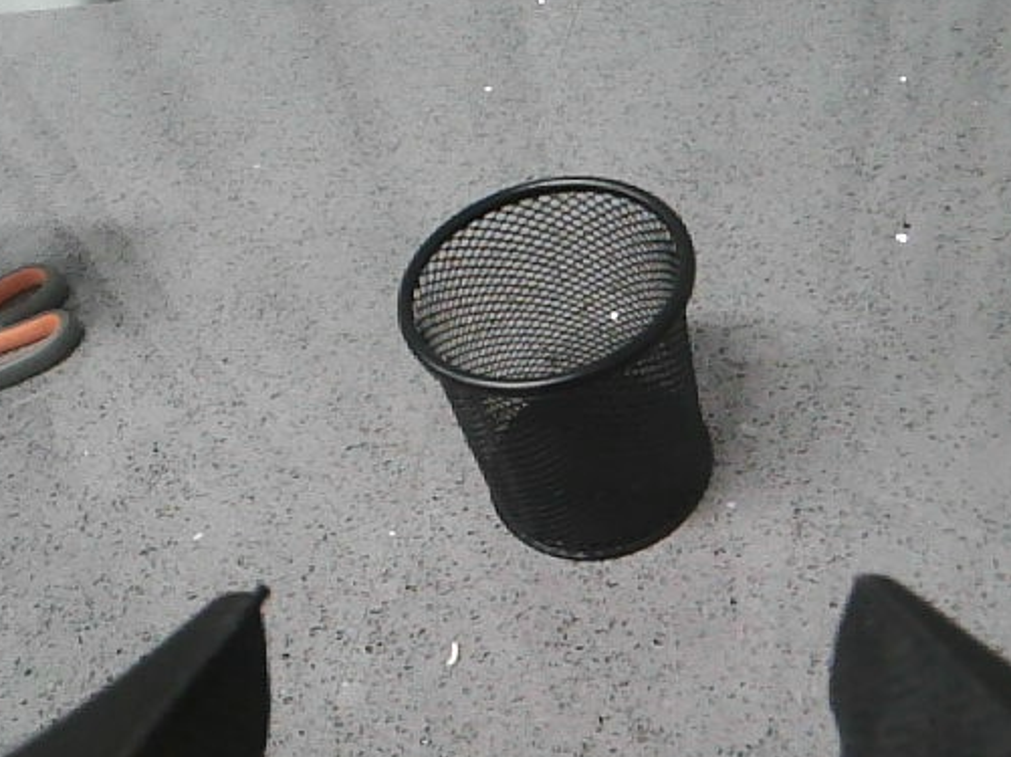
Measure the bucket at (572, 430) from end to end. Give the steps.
True size ≈ 12.6 cm
Edge pixels: (537, 181), (570, 557)
Size in pixels = √((570 − 537)² + (557 − 181)²) = 377 px
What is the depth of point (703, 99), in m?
0.50
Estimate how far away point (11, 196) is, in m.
0.57
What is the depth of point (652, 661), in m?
0.31
